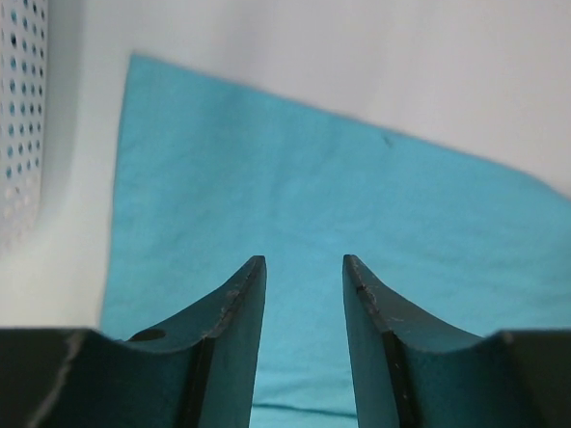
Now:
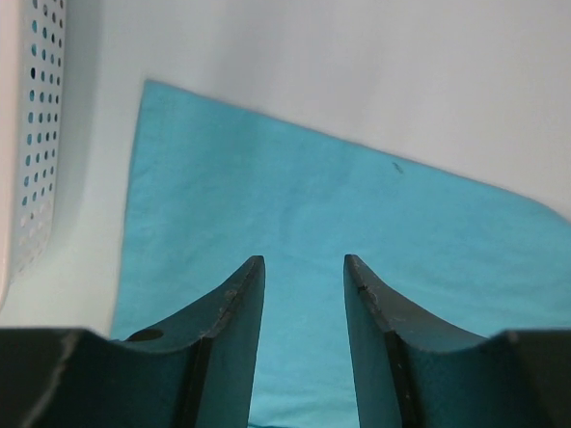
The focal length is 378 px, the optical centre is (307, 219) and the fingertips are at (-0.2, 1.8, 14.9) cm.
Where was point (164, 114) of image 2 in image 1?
[152, 87]
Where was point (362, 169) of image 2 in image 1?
[352, 143]
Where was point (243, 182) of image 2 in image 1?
[232, 157]
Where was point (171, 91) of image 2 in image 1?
[158, 63]
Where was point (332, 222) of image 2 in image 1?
[323, 196]
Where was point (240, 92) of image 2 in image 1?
[229, 66]
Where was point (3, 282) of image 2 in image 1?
out of view
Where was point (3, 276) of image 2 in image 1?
out of view
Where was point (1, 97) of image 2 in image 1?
out of view
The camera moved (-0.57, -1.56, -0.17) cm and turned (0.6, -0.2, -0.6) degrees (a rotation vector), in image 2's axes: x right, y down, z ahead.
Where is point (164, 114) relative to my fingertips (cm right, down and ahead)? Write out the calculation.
In image 1: (152, 87)
Lens distortion: small
Without the rotation = (152, 87) rotated by (-0.6, 0.2, 0.6) degrees = (155, 90)
Disparity in y = 90 − 114 = -24 px
Pixels from centre = 90 − 219 = -129 px
Depth = (focal length × move down − pixels from centre × move ahead) ÷ disparity = (378 × (-1.56) − (-129) × (-0.17)) ÷ (-24) = (-589.68 − 21.93) ÷ (-24) = -611.61 ÷ (-24) = 25.5 cm
Right of the camera = (x − centre x) × depth ÷ focal length = (164 − 307) × 25.5 ÷ 378 = -9.6 cm
Down from the camera = (y − centre y) × depth ÷ focal length = (114 − 219) × 25.5 ÷ 378 = -7.1 cm
From the fingertips = (right, down, depth) − fingertips = (-9.6, -7.1, 25.5) − (-0.2, 1.8, 14.9) = (-9.4, -8.9, 10.6) cm
Between the fingers? no
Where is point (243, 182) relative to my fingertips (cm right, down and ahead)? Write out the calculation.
In image 1: (232, 157)
Lens distortion: small
Without the rotation = (232, 157) rotated by (-0.6, 0.2, 0.6) degrees = (234, 160)
Disparity in y = 160 − 182 = -22 px
Pixels from centre = 160 − 219 = -59 px
Depth = (focal length × move down − pixels from centre × move ahead) ÷ disparity = (378 × (-1.56) − (-59) × (-0.17)) ÷ (-22) = (-589.68 − 10.03) ÷ (-22) = -599.71 ÷ (-22) = 27.3 cm
Right of the camera = (x − centre x) × depth ÷ focal length = (243 − 307) × 27.3 ÷ 378 = -4.6 cm
Down from the camera = (y − centre y) × depth ÷ focal length = (182 − 219) × 27.3 ÷ 378 = -2.7 cm
From the fingertips = (right, down, depth) − fingertips = (-4.6, -2.7, 27.3) − (-0.2, 1.8, 14.9) = (-4.4, -4.5, 12.4) cm
Between the fingers? no
